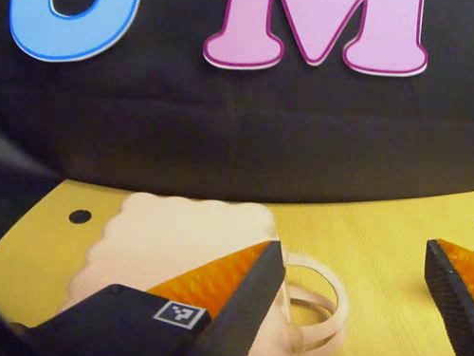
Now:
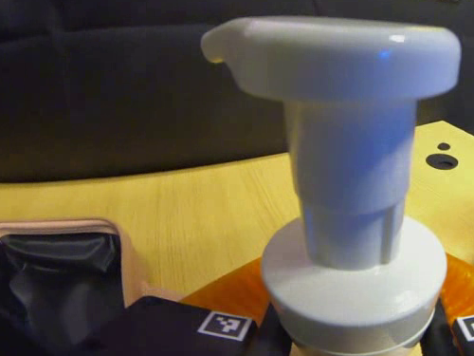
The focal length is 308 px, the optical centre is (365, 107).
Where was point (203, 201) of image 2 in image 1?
[315, 229]
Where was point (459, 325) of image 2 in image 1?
on the gripper
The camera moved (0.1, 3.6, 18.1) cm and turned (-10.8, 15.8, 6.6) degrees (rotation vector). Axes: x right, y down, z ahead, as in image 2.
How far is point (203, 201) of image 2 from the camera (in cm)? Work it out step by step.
Same point in image 1: (315, 229)
Lens distortion: too large to triangulate
Estimated depth ≈ 36.2 cm
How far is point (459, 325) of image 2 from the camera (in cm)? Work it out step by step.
Same point in image 1: it moves with the camera, so can't triangulate
Estimated depth ≈ 6.2 cm
